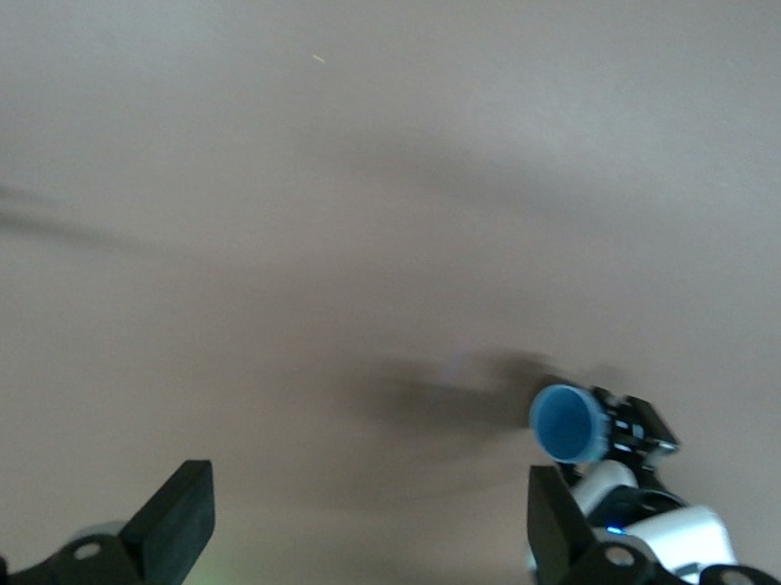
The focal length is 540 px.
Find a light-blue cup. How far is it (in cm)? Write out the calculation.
Pixel: (568, 421)
Endpoints: (568, 386), (568, 462)
Span in pixels = 462 - 386 = 76 px
Actual span: about 7.4 cm
Depth = focal length * actual span / span in pixels = 540 * 7.4 / 76 = 52.6 cm
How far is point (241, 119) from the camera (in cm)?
43.8
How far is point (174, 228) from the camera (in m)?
0.46
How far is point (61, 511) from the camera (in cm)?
54.3
